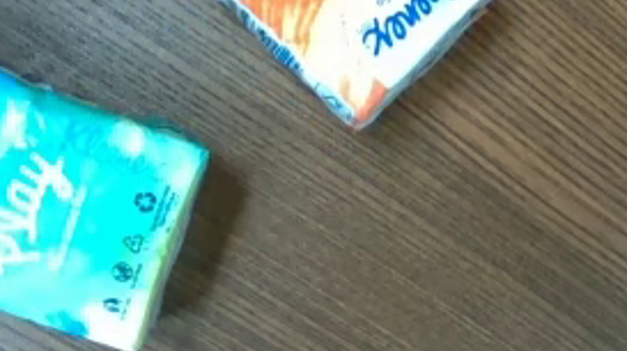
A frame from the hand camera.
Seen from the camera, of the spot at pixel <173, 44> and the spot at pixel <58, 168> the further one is the spot at pixel <173, 44>.
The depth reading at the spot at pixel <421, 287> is 20 cm.
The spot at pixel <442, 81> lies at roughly 20 cm from the camera.
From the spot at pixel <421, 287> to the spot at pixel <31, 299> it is 10 cm.
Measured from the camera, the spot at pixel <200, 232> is 21 cm away.
